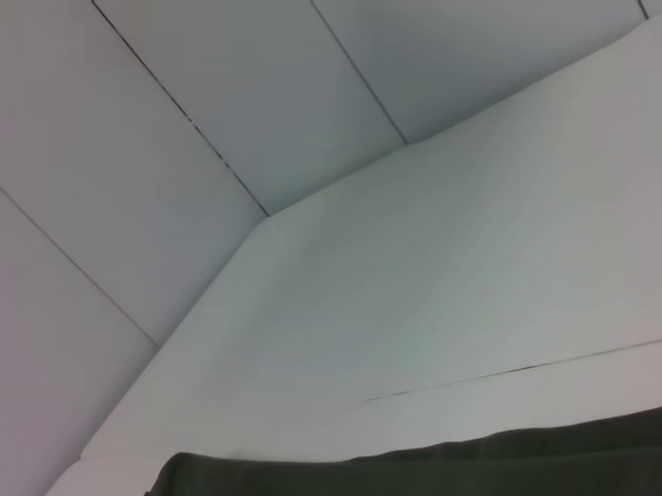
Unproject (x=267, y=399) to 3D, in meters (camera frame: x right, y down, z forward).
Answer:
(-0.074, 0.158, 0.667)

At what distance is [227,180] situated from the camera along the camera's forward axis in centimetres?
126.2

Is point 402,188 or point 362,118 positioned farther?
point 362,118

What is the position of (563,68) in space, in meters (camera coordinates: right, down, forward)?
(0.314, -0.253, 0.878)

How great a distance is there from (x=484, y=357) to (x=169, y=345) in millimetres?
682

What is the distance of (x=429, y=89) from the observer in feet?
3.220

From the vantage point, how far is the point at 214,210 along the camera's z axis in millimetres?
1229

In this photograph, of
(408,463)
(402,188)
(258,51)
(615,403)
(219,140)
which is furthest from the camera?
(219,140)

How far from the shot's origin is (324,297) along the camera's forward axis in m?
0.787

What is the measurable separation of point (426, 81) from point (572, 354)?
0.639m

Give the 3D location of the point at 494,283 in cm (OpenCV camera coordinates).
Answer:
(14.1, 2.9, 56.1)

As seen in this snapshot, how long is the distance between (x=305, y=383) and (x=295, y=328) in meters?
0.136

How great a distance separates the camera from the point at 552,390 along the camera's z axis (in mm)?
417

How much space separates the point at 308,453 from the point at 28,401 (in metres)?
0.554

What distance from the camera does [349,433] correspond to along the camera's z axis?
0.523 m

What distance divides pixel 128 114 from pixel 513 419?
3.074 ft

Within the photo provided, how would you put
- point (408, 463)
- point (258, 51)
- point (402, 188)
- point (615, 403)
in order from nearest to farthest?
point (615, 403)
point (408, 463)
point (402, 188)
point (258, 51)

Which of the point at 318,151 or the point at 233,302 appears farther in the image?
the point at 318,151

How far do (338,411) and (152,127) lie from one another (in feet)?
2.579

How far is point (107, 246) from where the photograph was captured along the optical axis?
41.27 inches

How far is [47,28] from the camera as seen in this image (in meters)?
1.046

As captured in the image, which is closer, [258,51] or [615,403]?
[615,403]

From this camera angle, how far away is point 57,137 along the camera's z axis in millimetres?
1025
